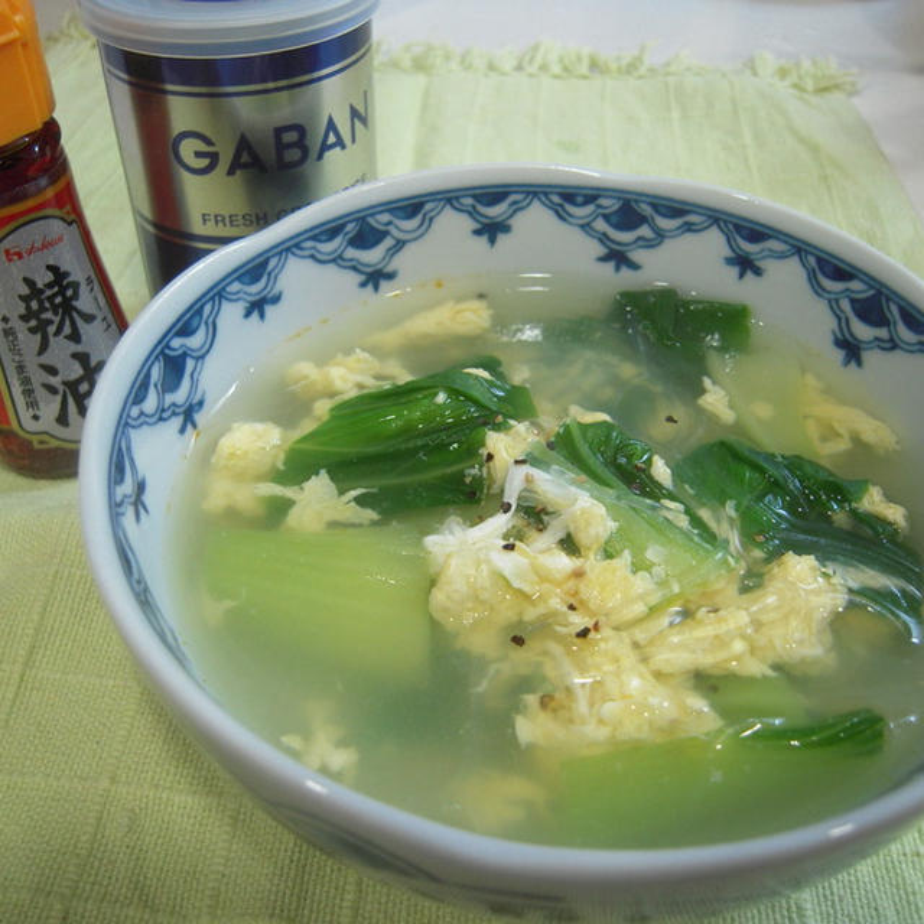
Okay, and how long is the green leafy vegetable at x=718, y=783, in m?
0.05
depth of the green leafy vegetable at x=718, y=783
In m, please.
0.20
